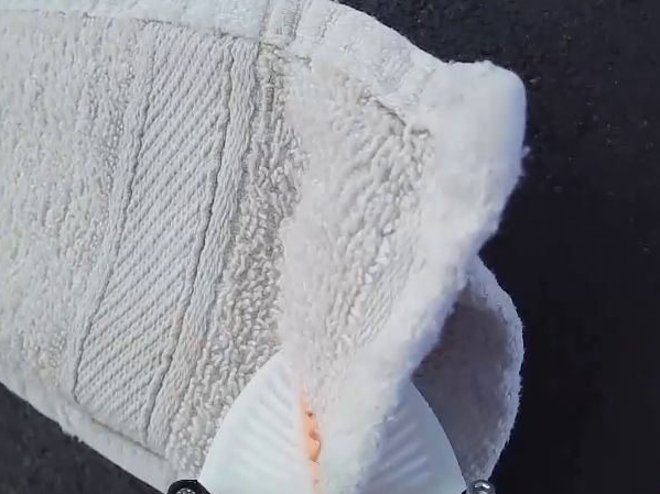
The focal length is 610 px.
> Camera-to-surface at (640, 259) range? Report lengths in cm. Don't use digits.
ten centimetres
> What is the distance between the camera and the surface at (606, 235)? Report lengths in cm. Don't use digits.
eleven centimetres
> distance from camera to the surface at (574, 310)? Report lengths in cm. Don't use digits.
eleven centimetres
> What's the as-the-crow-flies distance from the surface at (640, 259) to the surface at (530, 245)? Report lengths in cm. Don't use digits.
two centimetres
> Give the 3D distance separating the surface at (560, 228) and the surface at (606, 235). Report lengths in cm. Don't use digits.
one centimetre
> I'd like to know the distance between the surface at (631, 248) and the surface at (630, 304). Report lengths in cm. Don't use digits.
one centimetre
